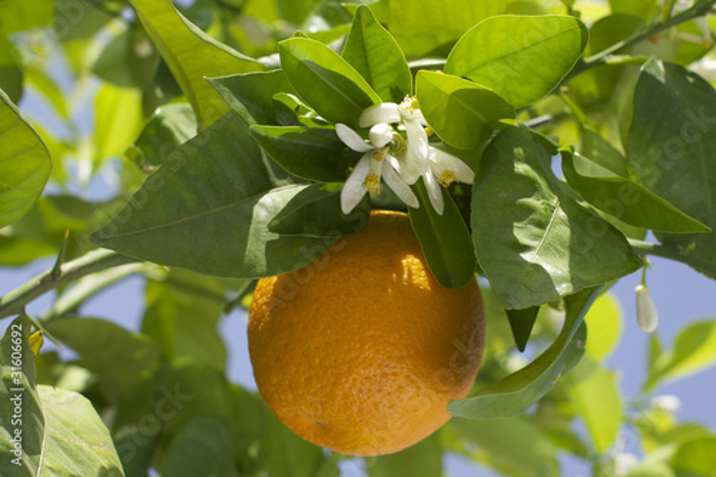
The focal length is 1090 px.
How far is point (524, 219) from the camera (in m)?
0.302
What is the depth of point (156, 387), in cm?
48.1
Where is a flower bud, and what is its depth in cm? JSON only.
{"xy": [646, 310], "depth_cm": 36.8}
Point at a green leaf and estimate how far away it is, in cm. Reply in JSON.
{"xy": [212, 212], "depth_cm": 31.6}
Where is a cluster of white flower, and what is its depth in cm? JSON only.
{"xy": [398, 156], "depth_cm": 32.8}
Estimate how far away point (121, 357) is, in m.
0.475
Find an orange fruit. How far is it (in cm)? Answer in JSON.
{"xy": [365, 341], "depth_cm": 33.2}
